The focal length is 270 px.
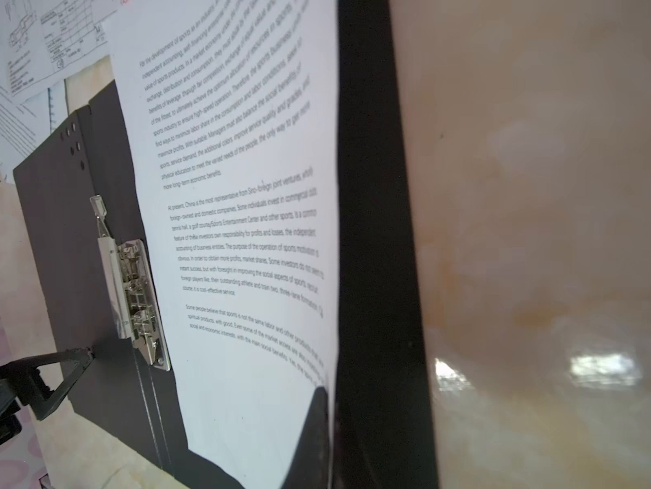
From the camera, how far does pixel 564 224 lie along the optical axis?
82 millimetres

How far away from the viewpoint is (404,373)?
11.5 centimetres

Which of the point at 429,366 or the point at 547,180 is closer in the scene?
the point at 547,180

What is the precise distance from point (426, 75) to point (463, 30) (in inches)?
0.58

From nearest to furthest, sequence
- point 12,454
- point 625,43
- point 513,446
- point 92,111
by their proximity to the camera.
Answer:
point 625,43
point 513,446
point 92,111
point 12,454

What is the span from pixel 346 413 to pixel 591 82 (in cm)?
10.9

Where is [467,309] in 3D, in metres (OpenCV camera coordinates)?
(0.052, 0.022, 0.100)

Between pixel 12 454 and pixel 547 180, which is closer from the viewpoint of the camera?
pixel 547 180

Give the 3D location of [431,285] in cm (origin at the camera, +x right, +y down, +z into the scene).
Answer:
(4.1, 1.5, 10.5)

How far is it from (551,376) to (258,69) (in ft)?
0.512

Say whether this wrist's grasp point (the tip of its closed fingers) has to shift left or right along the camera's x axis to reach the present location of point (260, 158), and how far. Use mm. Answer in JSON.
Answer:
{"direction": "left", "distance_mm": 30}

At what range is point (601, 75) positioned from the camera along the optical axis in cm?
7.3

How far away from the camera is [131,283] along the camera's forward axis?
8.68 inches

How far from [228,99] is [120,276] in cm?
17.7

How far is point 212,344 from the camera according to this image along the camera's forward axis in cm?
17.8

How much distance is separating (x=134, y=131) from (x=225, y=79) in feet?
0.319

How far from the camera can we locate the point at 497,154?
0.287 ft

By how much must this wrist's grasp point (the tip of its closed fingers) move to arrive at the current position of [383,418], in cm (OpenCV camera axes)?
(2.7, 2.3, 2.9)

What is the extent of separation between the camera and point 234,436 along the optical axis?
0.182 metres

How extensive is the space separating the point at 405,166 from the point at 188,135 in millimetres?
126

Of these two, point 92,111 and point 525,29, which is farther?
point 92,111

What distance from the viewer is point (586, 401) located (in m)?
0.086

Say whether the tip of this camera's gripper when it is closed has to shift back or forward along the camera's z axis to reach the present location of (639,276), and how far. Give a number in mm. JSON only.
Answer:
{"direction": "back", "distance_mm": 19}

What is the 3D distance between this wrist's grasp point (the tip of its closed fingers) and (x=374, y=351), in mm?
34

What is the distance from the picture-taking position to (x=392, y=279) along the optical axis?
0.365 feet

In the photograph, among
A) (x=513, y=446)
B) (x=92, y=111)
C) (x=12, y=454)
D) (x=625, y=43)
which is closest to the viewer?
(x=625, y=43)

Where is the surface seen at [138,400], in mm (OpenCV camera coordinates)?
(-175, 137, 257)
